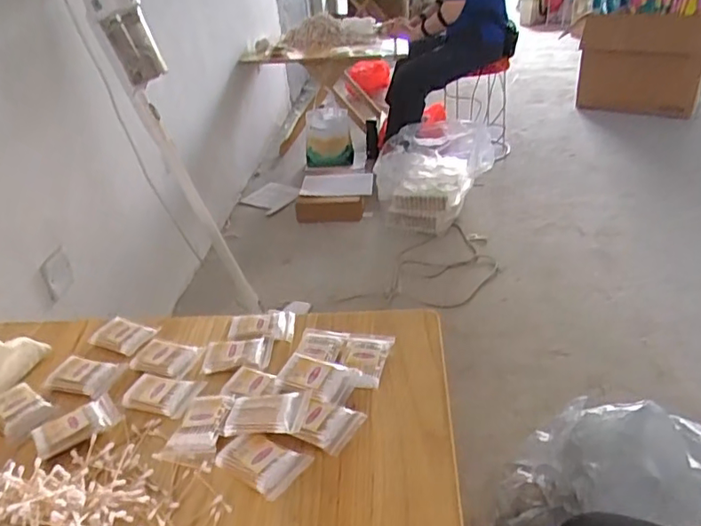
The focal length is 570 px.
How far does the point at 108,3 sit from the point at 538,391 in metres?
1.287

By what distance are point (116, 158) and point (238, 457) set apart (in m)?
0.968

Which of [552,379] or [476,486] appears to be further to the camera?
[552,379]

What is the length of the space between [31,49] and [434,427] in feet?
3.708

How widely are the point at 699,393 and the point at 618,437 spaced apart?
543 mm

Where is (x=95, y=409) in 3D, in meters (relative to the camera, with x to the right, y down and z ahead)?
(-0.307, 0.176, 0.690)

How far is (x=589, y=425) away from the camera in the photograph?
950 millimetres

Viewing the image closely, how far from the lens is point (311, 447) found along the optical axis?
2.070 ft

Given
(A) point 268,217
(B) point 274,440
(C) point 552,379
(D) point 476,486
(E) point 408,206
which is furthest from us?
(A) point 268,217

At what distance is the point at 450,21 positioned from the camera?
2409mm

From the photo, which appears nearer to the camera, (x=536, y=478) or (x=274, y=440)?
(x=274, y=440)

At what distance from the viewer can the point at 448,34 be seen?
244.5 centimetres

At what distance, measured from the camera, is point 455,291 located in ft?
5.873

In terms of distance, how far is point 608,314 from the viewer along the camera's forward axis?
1578 mm

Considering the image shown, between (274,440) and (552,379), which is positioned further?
(552,379)

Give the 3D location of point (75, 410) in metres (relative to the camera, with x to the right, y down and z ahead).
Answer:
(-0.344, 0.183, 0.714)

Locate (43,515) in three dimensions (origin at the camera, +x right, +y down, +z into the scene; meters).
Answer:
(-0.281, 0.231, 0.524)

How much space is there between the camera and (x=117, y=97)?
1272 mm

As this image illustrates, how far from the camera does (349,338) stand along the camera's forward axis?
0.780m

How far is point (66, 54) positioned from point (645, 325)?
1550 millimetres

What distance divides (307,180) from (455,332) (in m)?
1.035

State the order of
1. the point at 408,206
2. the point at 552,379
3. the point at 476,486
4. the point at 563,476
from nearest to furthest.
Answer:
the point at 563,476, the point at 476,486, the point at 552,379, the point at 408,206

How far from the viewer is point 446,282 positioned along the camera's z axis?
184.7cm
